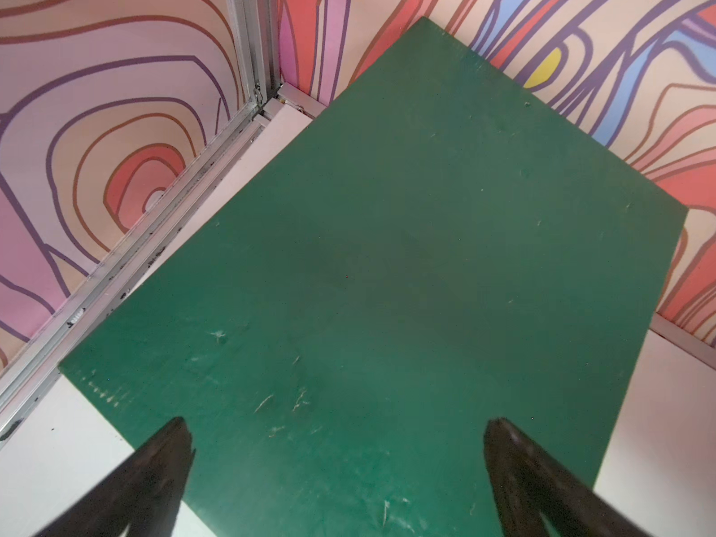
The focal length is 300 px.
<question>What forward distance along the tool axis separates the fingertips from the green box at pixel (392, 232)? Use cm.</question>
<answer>11.5 cm</answer>
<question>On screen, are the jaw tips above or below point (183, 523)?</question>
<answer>above</answer>
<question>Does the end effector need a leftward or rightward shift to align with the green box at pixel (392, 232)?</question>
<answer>right</answer>
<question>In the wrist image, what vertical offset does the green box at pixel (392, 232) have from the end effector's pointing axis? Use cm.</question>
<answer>1.9 cm up</answer>
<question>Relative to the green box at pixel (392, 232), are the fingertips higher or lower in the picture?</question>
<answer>lower</answer>
